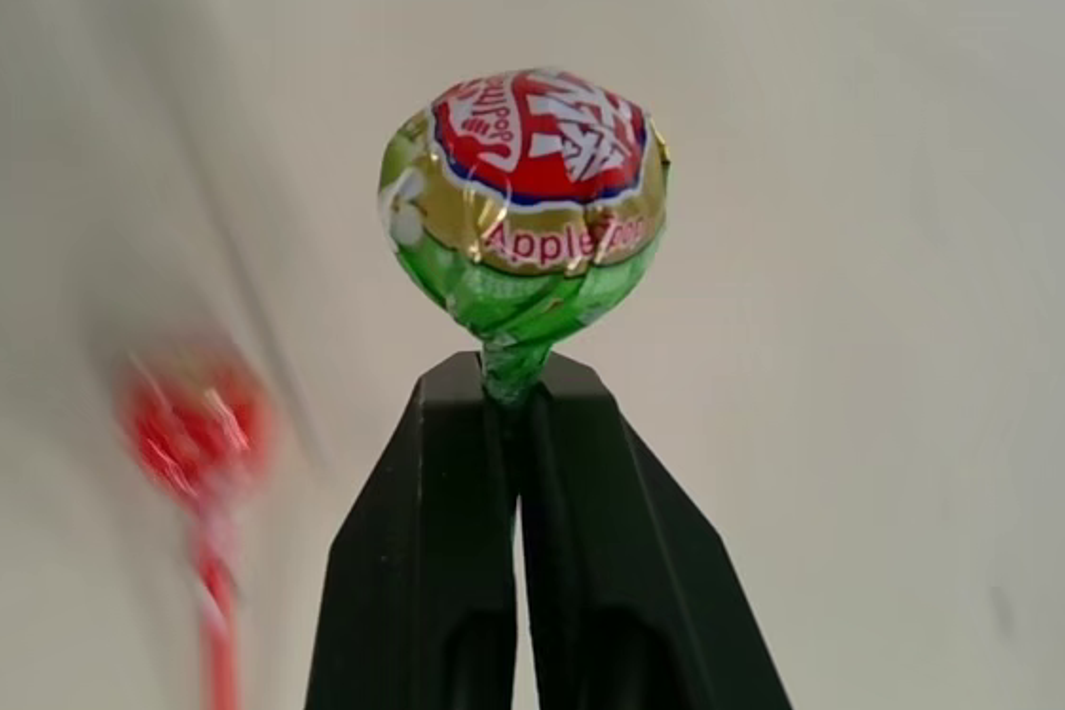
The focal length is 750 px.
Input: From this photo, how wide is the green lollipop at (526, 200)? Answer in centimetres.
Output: 2.8 cm.
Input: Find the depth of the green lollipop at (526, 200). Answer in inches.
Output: 2.7 in.
